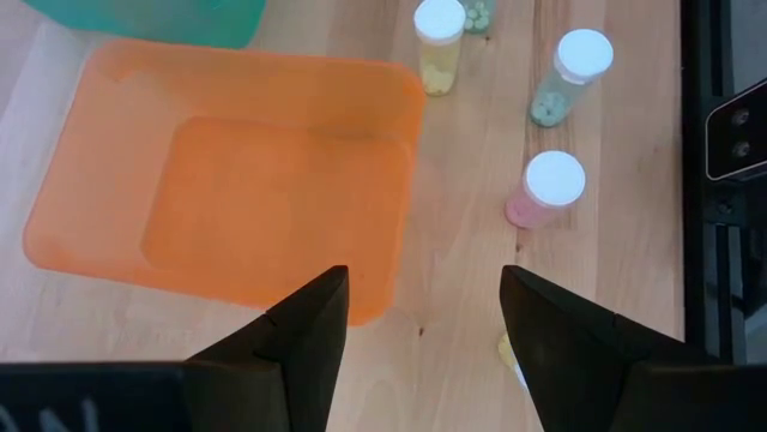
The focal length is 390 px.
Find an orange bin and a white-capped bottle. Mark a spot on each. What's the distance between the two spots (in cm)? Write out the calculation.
Orange bin: pixel (228, 184), depth: about 25.9 cm
White-capped bottle: pixel (584, 48), depth: about 19.1 cm
Difference in the image plane: about 21.3 cm
Depth difference = 25.9 - 19.1 = 6.8 cm
Straight-line distance = sqrt(difference in the image plane^2 + depth difference^2) = sqrt(21.3^2 + 6.8^2) = 22.4 cm
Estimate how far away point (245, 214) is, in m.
0.253
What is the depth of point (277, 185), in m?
0.256
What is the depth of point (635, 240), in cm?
23.0
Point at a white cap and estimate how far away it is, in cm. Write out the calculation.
Pixel: (440, 28)
Opposite edges: (415, 22), (464, 22)
Span in pixels = 464 - 415 = 49 px
Actual span: about 2.6 cm
Depth = focal length * actual span / span in pixels = 390 * 2.6 / 49 = 20.7 cm
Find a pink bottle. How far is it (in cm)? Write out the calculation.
Pixel: (553, 185)
Opposite edges: (522, 178), (569, 205)
Span in pixels = sqrt((569 - 522)^2 + (205 - 178)^2) = 54 px
Actual span: about 2.4 cm
Depth = focal length * actual span / span in pixels = 390 * 2.4 / 54 = 17.3 cm
